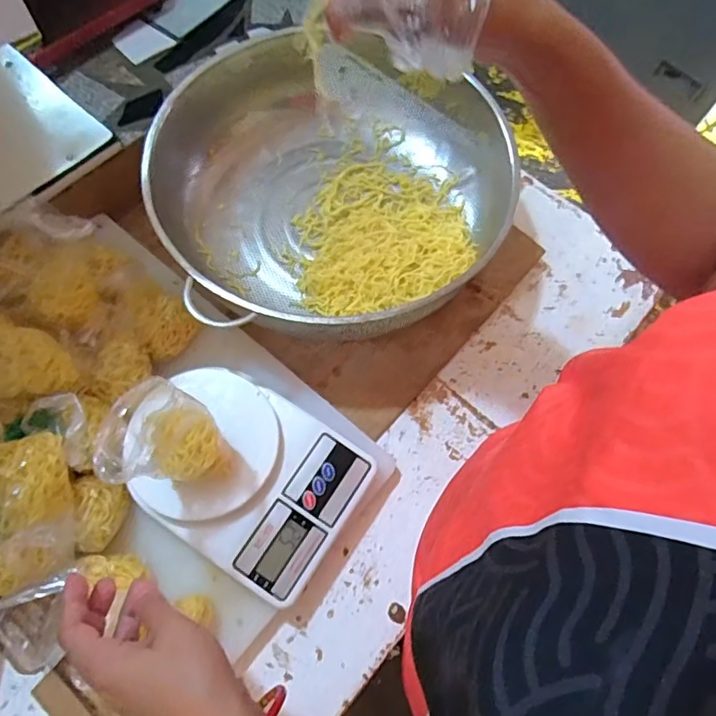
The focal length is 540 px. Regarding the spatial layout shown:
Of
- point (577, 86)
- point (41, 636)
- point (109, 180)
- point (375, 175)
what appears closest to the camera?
point (577, 86)

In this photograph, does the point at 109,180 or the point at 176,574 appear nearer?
the point at 176,574

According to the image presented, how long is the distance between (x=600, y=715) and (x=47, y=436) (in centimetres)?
44.0

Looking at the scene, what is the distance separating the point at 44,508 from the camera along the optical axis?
0.438m

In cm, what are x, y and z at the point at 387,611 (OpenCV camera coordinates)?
(2.8, 23.3, 49.7)

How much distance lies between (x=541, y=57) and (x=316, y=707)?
0.527m

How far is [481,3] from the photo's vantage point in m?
0.294

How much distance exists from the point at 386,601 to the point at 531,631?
13.09 inches

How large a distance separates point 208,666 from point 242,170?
1.749 ft

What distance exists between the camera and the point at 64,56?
1749 mm

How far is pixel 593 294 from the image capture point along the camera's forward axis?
62.5cm

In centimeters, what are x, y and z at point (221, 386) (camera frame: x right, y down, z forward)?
(-13.0, 2.7, 51.2)

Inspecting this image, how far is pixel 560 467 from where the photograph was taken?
275 millimetres

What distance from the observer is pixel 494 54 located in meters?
0.319

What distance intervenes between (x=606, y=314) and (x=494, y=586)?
469 millimetres

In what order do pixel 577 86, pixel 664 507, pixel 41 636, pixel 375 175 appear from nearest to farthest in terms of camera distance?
1. pixel 664 507
2. pixel 577 86
3. pixel 41 636
4. pixel 375 175

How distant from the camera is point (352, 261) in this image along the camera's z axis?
1.953 feet

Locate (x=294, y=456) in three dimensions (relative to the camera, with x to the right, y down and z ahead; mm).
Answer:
(-60, 92, 504)

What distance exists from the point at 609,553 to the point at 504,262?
467 mm

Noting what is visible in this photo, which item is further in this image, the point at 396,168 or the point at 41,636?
the point at 396,168

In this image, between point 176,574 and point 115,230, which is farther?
point 115,230

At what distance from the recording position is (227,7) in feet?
6.326

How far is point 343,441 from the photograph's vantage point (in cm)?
51.1
